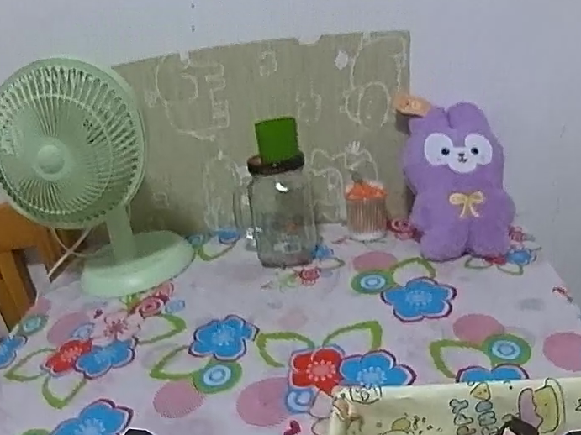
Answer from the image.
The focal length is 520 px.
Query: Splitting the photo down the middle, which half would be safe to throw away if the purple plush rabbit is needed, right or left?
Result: Left
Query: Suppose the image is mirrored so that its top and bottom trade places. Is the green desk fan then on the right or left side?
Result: Left
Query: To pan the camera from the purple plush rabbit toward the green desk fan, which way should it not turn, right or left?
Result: Right
